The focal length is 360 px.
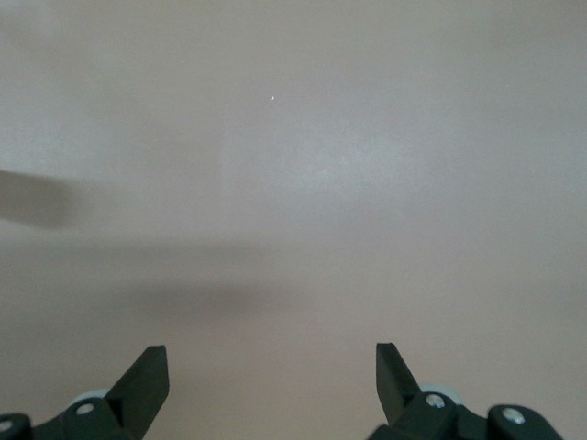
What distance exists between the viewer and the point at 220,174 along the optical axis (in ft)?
1.893

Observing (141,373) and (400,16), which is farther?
(400,16)

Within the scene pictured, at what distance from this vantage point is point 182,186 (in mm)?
576

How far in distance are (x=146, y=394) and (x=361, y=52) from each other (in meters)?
0.578

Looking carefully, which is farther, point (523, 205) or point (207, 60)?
point (523, 205)

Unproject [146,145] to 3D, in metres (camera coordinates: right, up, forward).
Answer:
(-0.240, 0.123, 0.568)

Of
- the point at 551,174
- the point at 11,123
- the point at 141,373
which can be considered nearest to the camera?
the point at 141,373

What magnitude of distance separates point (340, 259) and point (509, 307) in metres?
0.310

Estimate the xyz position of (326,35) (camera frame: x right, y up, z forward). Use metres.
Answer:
(0.050, 0.299, 0.566)

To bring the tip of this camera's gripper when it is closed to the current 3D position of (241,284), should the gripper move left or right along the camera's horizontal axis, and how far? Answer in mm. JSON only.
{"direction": "left", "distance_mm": 79}

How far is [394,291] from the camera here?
0.604 m

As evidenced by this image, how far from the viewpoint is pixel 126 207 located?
57.4 centimetres

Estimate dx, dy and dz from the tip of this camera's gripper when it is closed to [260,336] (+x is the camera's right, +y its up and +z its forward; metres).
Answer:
(-0.050, -0.136, 0.437)

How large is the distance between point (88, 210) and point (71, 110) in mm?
160

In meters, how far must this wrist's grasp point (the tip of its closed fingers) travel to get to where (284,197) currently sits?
0.432

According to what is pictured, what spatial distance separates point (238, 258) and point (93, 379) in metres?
0.323

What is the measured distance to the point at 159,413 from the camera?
604 millimetres

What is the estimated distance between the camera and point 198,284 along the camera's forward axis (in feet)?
1.934

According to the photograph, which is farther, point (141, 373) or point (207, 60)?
point (207, 60)

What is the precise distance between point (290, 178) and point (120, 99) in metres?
0.297

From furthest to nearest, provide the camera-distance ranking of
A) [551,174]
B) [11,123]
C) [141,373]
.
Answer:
1. [551,174]
2. [11,123]
3. [141,373]

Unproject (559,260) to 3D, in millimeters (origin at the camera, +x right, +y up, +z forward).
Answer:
(456, -68, 609)

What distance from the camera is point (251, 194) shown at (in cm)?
58.2

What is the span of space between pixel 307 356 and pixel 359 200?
11.01 inches

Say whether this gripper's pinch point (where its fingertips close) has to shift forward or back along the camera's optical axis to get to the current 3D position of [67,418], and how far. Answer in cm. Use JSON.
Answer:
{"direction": "back", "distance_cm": 6.3}

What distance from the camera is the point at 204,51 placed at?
0.560 meters

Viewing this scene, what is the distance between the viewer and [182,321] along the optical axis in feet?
1.946
